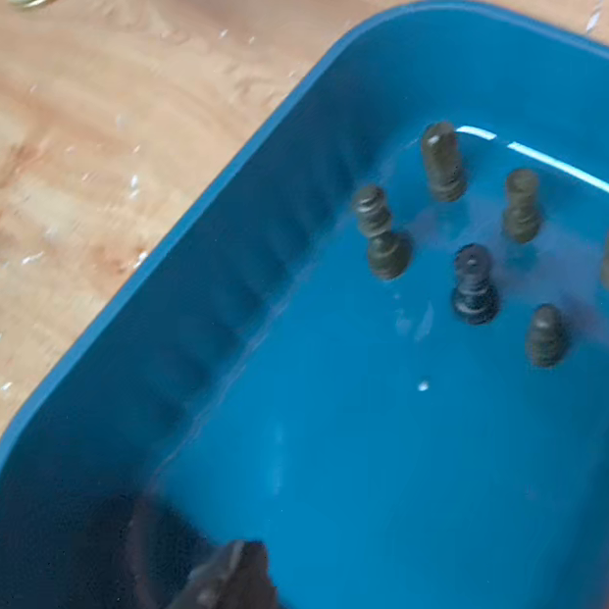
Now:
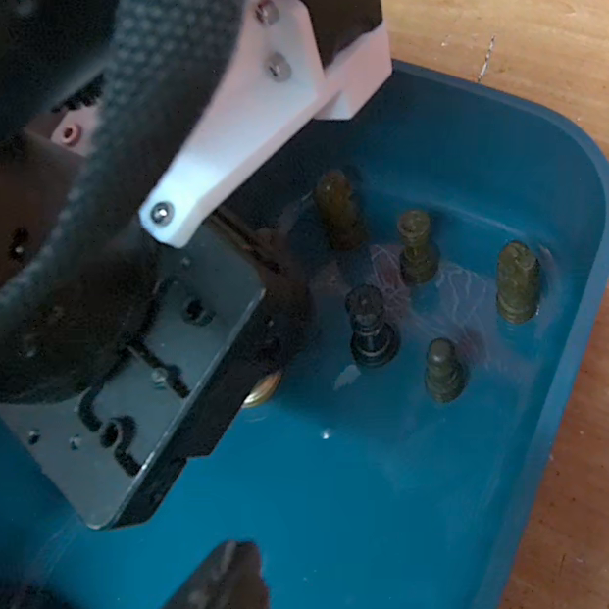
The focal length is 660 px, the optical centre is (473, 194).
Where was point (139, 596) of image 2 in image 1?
[247, 522]
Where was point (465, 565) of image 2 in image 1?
[560, 531]
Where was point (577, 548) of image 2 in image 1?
out of view
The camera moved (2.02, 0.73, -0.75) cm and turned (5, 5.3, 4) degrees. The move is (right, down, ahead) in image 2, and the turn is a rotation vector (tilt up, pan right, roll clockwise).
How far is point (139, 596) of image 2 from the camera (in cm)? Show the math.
In image 1: (247, 522)
Lens distortion: small, but non-square pixels can throw off triangulation
Estimated depth ≈ 22.2 cm
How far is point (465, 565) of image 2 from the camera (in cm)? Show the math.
In image 1: (560, 531)
Lens distortion: small, but non-square pixels can throw off triangulation
Estimated depth ≈ 22.4 cm
